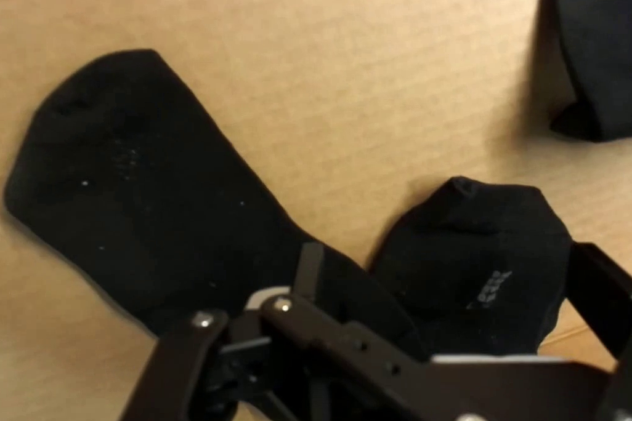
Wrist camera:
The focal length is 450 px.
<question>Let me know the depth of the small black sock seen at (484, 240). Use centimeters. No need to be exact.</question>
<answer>Roughly 20 cm.</answer>
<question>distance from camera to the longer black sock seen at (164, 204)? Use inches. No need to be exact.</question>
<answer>Maybe 7 in.</answer>
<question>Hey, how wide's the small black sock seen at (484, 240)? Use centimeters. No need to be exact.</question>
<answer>Looks like 8 cm.</answer>
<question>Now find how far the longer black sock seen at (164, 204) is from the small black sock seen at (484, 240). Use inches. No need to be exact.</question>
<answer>Looks like 5 in.</answer>
